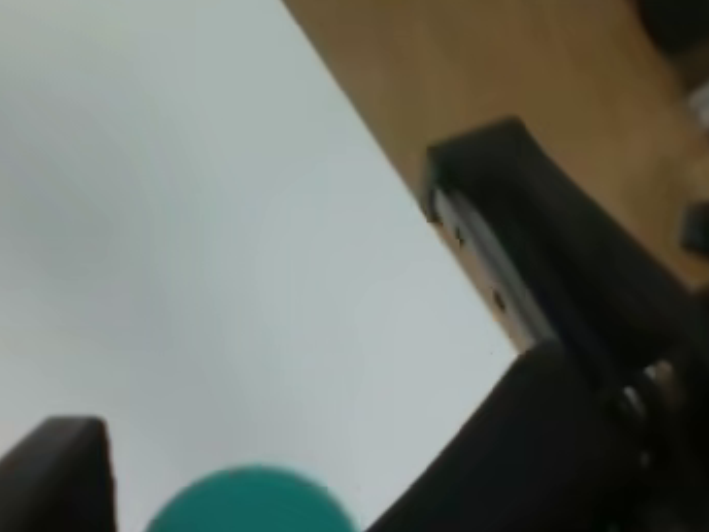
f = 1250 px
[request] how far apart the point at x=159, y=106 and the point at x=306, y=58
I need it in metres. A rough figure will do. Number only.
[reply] 0.12
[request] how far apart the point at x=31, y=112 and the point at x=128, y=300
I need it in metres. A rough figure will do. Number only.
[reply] 0.08
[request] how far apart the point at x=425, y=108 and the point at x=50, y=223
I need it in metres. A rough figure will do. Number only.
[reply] 1.26
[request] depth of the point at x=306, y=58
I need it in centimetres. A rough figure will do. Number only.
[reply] 65
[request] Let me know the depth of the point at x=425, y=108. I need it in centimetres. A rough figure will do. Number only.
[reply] 170
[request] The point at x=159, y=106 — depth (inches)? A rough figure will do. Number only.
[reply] 22
